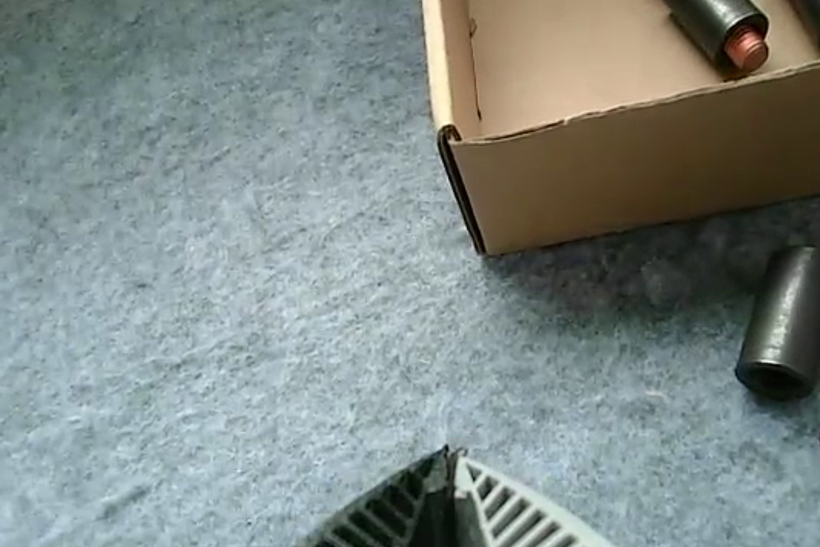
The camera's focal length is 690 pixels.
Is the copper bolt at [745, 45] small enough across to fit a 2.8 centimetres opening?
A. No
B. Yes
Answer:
B.
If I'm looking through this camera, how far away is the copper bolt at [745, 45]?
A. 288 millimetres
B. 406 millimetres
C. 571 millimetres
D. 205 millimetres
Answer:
D.
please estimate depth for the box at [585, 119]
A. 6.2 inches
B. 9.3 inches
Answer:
A.
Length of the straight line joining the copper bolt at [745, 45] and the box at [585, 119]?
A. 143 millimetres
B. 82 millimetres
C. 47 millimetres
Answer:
B.
